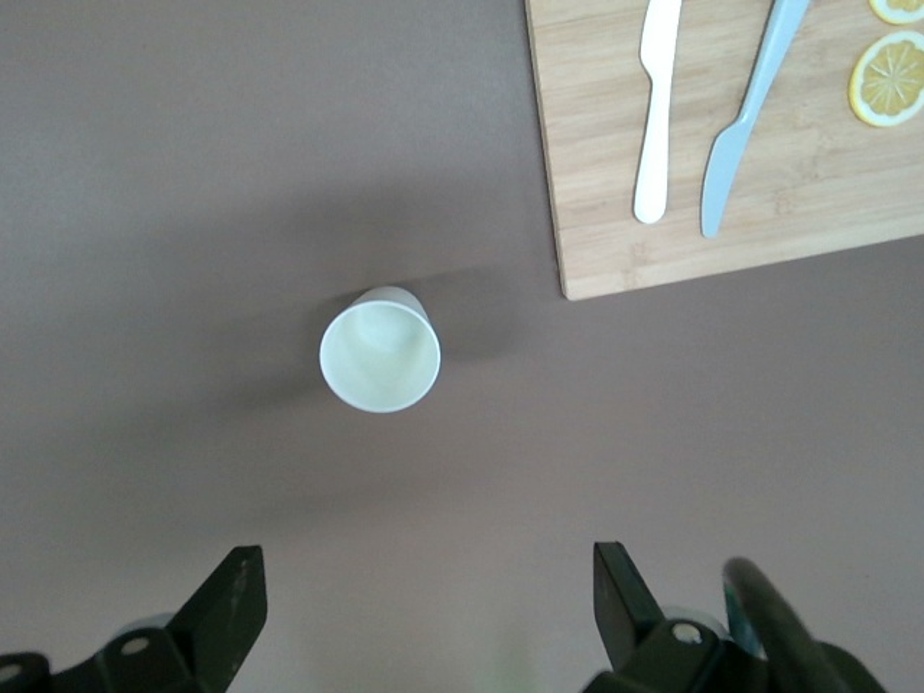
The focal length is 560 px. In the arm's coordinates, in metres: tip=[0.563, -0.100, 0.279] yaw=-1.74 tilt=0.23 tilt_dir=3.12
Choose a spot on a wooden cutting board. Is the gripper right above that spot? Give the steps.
Wooden cutting board: at (607, 172)
Going straight down, the gripper lands at: (434, 304)
Gap right in the image ≈ 0.124 m
Gap up in the image ≈ 0.096 m
Image right, in the arm's axes = (cos(yaw), sin(yaw)) = (cos(-1.74), sin(-1.74)) = (-0.168, -0.986)
Image up, in the arm's axes = (-sin(yaw), cos(yaw)) = (0.986, -0.168)
Move = gap right * image right + gap up * image up = 0.124 * (-0.168, -0.986) + 0.096 * (0.986, -0.168) = (0.074, -0.138) m
Goal = tip + move = (0.563, -0.100) + (0.074, -0.138) = (0.637, -0.238) m
Length of the move = sqrt(0.074^2 + (-0.138)^2) = 0.157 m
Lined up (within 0.02 m)? 0.157 >= 0.02, so no
